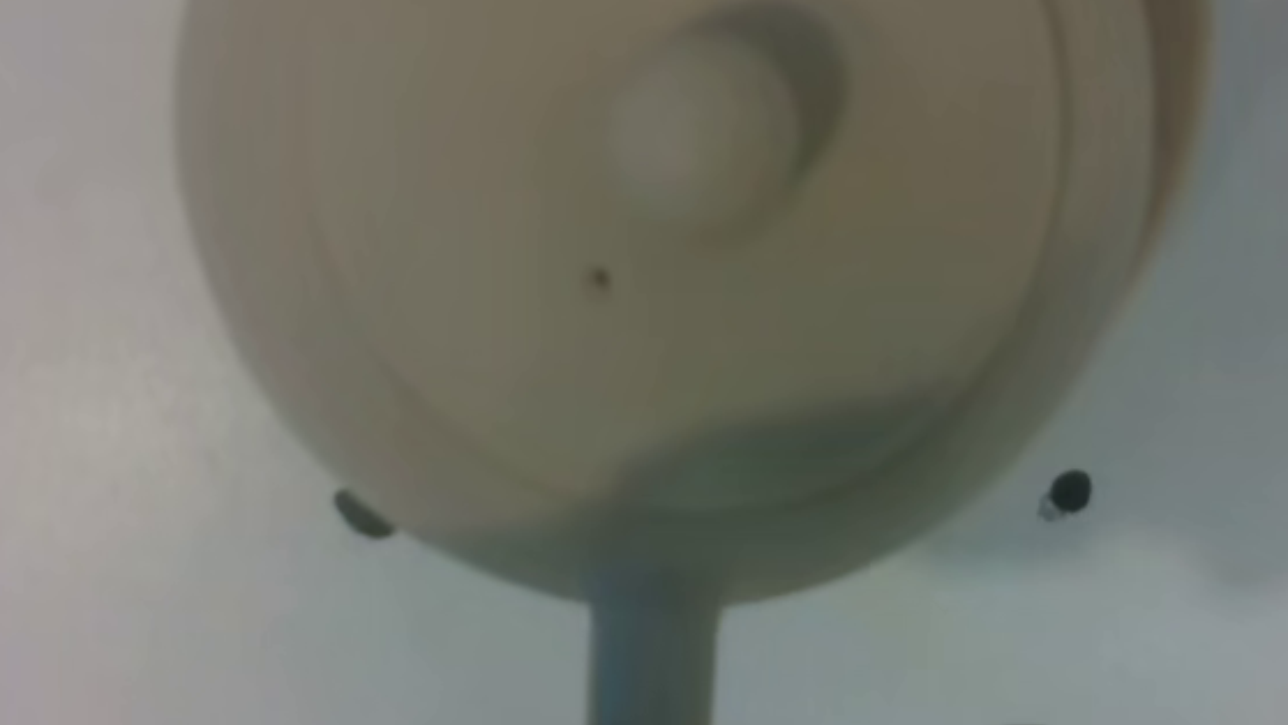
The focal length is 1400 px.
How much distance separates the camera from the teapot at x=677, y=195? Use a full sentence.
The range from the camera to the teapot at x=677, y=195 is 164 mm.
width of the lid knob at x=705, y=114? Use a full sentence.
The lid knob at x=705, y=114 has a width of 22 mm.
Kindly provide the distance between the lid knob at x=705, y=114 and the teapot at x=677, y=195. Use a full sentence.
Measured point to point, the lid knob at x=705, y=114 and the teapot at x=677, y=195 are 10 mm apart.
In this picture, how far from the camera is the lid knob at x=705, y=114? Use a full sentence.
The camera sees the lid knob at x=705, y=114 at a depth of 161 mm.
